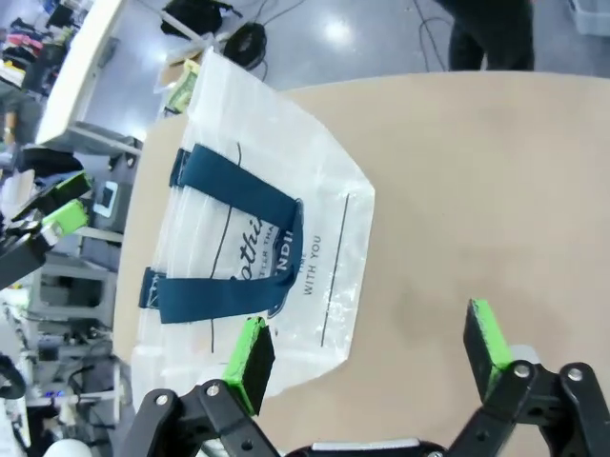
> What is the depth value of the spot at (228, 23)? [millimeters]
Approximately 2351 mm.
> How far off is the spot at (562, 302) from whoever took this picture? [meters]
The spot at (562, 302) sits about 0.316 m away.
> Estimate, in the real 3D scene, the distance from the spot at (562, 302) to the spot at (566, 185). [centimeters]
Roughly 14.3 cm.
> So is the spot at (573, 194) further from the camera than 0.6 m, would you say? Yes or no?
no
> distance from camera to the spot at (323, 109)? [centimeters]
I'd estimate 56.3 cm.
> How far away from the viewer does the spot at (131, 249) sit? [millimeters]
763 mm or so.
